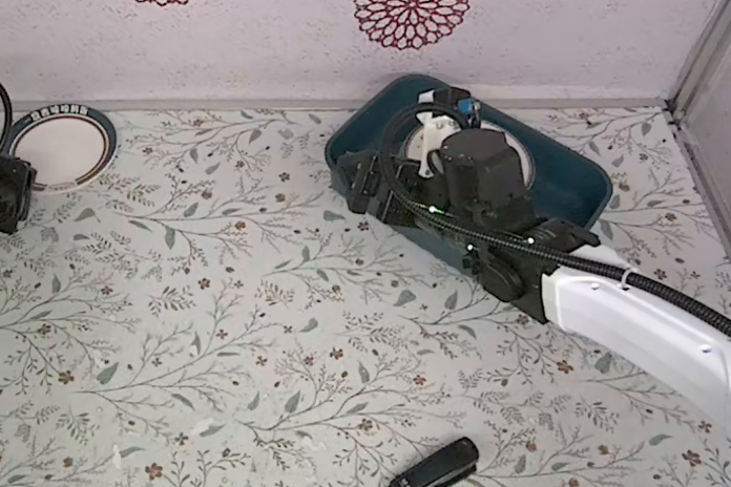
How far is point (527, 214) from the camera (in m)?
0.689
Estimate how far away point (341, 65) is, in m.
1.244
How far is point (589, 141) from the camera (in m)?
1.203
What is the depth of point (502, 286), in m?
0.649
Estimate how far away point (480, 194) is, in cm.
67.6
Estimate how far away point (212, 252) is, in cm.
106.8
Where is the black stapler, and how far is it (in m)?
(462, 454), 0.848 m
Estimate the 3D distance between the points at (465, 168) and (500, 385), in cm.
39.3
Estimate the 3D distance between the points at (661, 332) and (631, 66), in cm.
82.5
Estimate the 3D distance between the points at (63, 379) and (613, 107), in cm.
93.0
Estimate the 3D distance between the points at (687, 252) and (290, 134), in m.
0.588
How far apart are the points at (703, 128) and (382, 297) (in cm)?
64.2
